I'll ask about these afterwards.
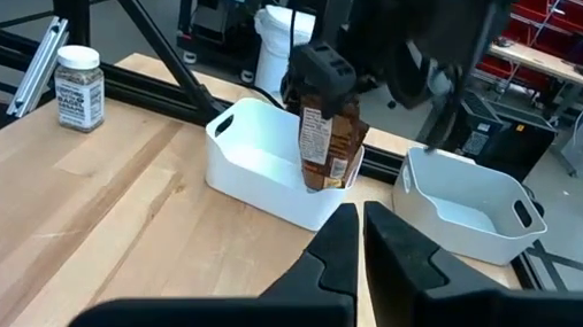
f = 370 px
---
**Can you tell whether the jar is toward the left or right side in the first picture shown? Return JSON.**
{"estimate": "left"}

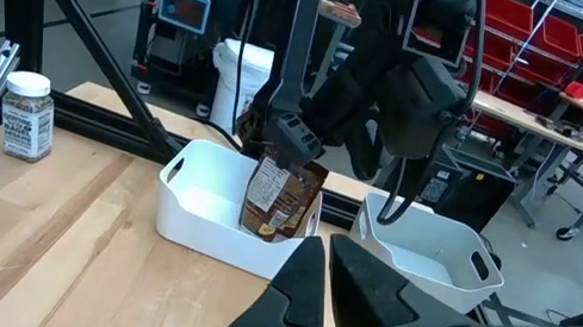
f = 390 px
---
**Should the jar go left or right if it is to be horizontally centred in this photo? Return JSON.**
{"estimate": "right"}

